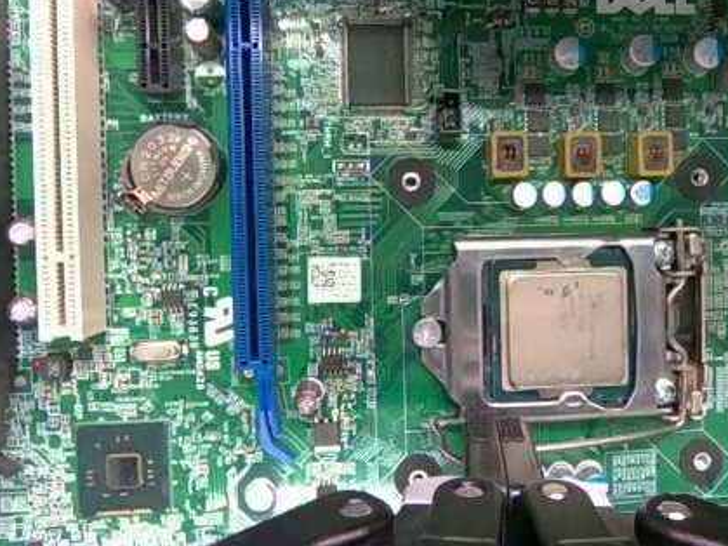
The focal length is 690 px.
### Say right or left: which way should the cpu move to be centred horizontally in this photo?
left

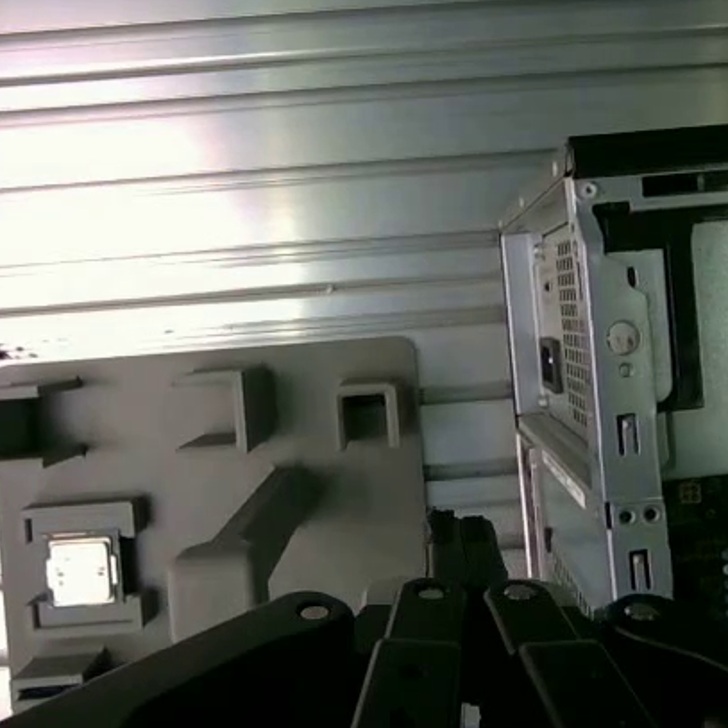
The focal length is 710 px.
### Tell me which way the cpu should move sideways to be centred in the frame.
right

